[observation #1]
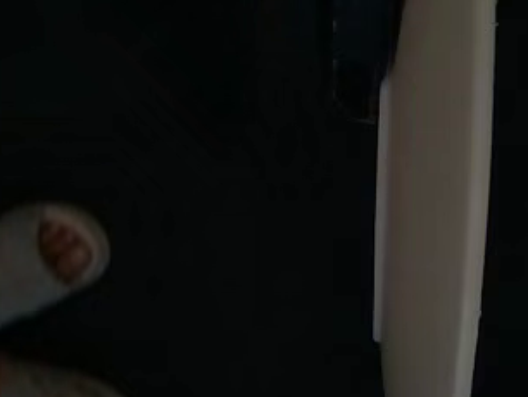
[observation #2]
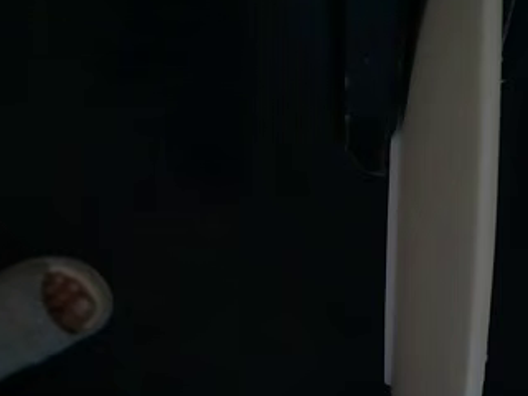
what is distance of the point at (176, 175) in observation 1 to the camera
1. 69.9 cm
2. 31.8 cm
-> 1
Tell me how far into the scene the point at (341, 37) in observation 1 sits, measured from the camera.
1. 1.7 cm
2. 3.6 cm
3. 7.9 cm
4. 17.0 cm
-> 3
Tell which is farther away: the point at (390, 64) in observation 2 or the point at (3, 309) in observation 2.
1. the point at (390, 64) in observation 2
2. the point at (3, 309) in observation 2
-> 2
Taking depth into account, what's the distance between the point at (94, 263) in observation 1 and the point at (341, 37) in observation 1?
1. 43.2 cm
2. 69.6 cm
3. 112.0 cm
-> 2
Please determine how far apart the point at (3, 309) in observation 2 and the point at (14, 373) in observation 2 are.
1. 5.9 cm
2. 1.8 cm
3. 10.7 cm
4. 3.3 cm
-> 3
